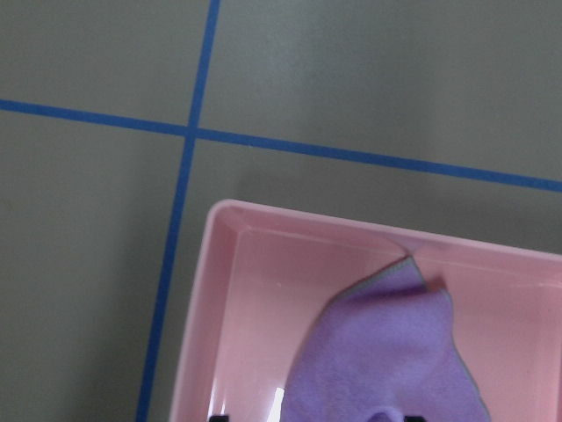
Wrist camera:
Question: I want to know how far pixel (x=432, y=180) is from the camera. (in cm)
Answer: 37.8 centimetres, roughly.

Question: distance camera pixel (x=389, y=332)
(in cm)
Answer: Close to 34.6 centimetres.

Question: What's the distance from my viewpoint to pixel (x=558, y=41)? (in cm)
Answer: 39.5 centimetres from the camera.

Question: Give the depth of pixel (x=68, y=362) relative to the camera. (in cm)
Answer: 35.6 centimetres, roughly.

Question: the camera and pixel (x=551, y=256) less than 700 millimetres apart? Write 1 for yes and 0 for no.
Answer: 1

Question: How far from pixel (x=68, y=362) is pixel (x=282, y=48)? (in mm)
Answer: Just about 347 millimetres.

